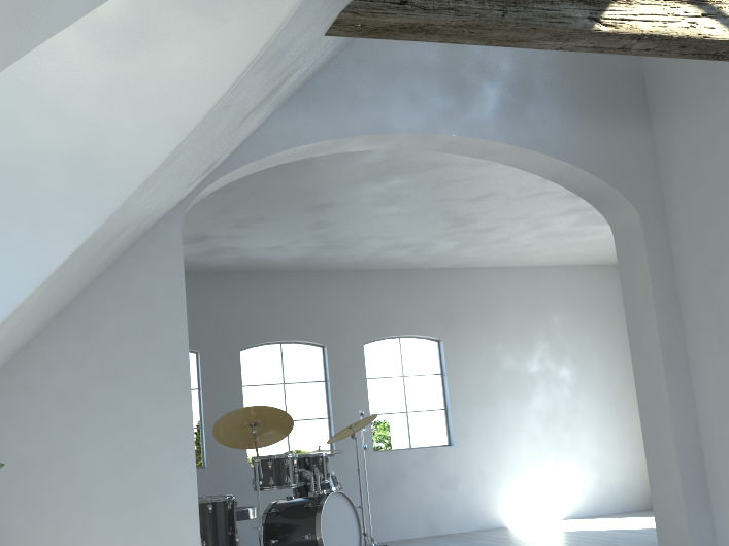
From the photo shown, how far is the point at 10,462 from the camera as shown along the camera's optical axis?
3.77 metres

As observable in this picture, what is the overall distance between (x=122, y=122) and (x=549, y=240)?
7374mm

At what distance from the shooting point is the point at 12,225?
2719mm

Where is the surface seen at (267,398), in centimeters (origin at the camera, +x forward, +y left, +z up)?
(961, 103, -132)

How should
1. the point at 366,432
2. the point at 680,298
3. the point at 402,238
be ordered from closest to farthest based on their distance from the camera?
the point at 680,298 → the point at 402,238 → the point at 366,432

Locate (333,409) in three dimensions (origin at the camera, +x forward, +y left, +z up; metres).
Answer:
(9.73, 0.33, -1.46)

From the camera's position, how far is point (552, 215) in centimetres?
847

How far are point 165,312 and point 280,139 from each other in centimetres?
105

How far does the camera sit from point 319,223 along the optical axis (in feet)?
25.8

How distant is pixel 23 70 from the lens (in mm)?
2460

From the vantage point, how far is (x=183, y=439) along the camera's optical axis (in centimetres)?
404

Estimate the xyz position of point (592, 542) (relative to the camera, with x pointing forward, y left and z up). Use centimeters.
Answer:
(827, -203, -241)

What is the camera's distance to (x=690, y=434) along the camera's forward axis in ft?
16.4

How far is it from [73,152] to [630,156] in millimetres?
3496

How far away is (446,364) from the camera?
1031 cm

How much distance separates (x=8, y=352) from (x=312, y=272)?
6462 millimetres

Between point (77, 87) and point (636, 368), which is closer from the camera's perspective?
point (77, 87)

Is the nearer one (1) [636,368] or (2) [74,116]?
(2) [74,116]

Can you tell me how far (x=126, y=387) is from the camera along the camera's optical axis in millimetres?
3999

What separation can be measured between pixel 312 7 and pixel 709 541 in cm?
369

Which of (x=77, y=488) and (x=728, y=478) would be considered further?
(x=728, y=478)

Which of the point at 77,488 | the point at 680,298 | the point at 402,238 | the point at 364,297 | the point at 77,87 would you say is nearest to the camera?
the point at 77,87

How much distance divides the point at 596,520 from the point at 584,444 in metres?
0.97
